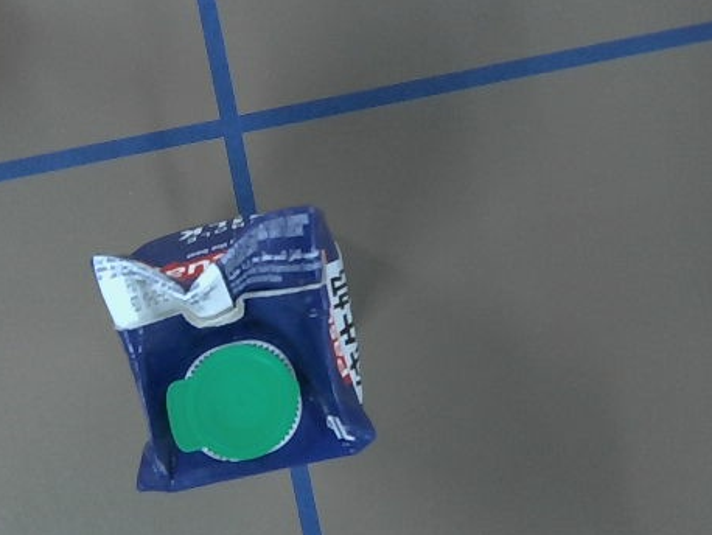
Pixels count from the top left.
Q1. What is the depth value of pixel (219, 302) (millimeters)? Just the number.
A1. 194

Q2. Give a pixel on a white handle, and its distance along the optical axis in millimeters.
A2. Not visible.

